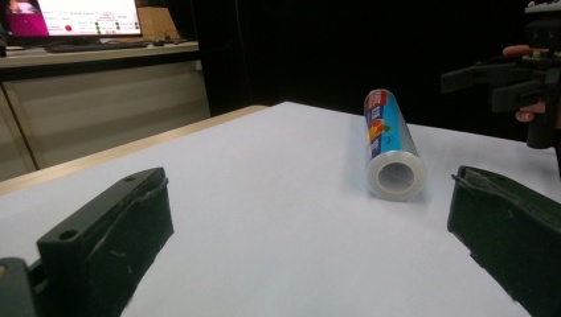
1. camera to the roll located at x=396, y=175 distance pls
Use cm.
29.6 centimeters.
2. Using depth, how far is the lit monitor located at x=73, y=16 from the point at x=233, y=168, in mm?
1587 millimeters.
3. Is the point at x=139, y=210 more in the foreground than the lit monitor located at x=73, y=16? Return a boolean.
True
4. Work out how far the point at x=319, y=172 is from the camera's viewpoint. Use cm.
37.0 centimeters.
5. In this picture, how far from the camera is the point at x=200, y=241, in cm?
25.3 centimeters.
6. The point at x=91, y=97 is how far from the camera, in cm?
132.8 centimeters.
